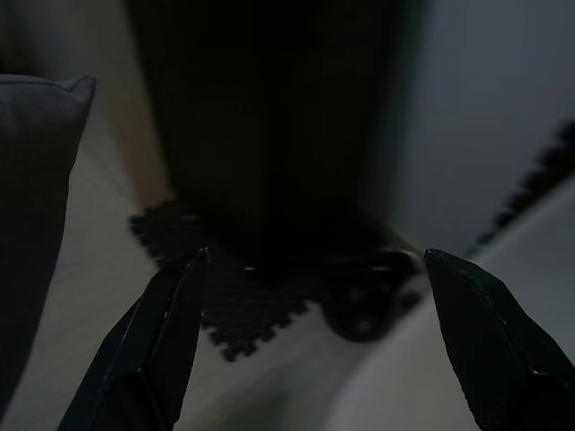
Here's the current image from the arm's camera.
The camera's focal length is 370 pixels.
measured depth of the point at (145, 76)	862 mm.
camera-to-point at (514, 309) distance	79 mm.
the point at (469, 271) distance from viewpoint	91 mm.
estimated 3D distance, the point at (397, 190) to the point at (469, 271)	857 mm.
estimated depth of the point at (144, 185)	1041 mm.
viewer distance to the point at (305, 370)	799 mm.
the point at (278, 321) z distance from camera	837 mm.
